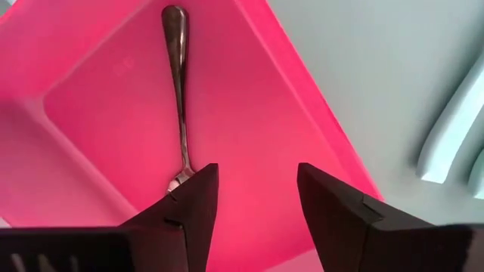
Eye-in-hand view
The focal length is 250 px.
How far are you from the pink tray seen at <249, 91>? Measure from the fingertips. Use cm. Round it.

8 cm

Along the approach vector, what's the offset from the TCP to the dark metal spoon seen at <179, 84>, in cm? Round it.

7 cm

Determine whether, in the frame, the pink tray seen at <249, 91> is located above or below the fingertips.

above

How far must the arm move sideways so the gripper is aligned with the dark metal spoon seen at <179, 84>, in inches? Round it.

left: 2 in

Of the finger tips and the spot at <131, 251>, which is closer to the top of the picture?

the finger tips

